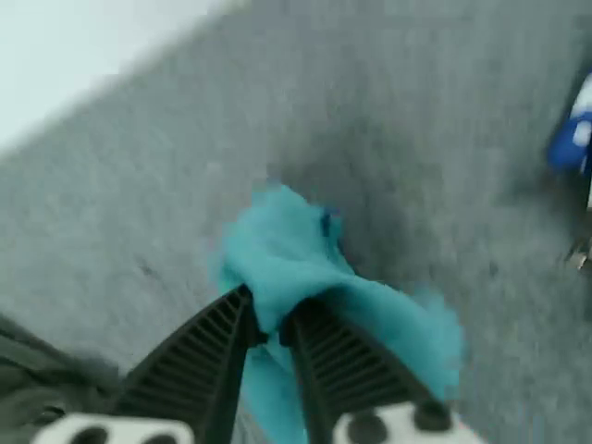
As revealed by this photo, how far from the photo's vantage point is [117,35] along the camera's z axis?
36.7 cm

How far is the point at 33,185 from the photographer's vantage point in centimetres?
37.7

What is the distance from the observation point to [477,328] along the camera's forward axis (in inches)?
11.47

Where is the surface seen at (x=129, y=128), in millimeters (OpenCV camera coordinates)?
(-148, -85, 376)

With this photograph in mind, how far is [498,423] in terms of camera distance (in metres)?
0.28

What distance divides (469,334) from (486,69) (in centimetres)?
20.8

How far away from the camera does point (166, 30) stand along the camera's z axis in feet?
1.27

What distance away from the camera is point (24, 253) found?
36.0 cm

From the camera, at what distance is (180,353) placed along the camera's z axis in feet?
0.32

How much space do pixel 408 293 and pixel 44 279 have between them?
0.30 metres

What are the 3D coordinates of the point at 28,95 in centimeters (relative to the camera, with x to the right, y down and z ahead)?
(-23.3, -11.1, 36.6)

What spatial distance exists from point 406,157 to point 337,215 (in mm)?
71

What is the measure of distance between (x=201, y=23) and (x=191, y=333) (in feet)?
1.20

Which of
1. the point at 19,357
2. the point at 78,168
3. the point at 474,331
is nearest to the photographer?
the point at 474,331

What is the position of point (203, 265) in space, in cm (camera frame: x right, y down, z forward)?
(-7.3, 3.4, 33.3)

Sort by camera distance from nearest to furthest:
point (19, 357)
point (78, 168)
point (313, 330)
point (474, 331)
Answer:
point (313, 330) < point (474, 331) < point (19, 357) < point (78, 168)

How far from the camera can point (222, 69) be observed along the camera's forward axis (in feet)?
1.24

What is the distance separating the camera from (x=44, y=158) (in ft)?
1.25

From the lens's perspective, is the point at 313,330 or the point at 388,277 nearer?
the point at 313,330

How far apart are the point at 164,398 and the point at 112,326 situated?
0.919ft

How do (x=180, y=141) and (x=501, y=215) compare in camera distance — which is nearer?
(x=501, y=215)

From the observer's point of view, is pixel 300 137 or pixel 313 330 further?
pixel 300 137

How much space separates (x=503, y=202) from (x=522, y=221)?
19mm
